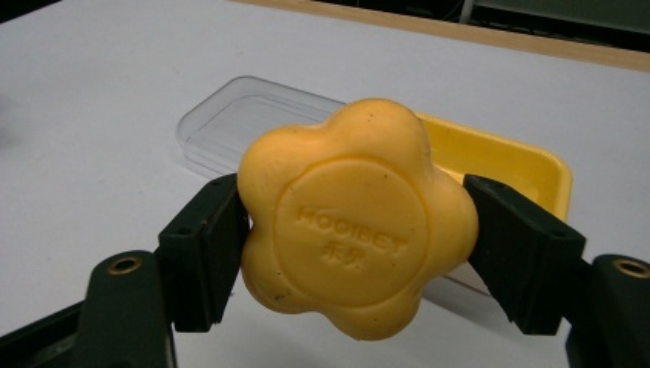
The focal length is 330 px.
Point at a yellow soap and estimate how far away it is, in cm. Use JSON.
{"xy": [364, 216], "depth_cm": 7.3}
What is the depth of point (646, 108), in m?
0.28
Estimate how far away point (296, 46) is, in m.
0.37
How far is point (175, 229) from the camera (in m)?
0.07
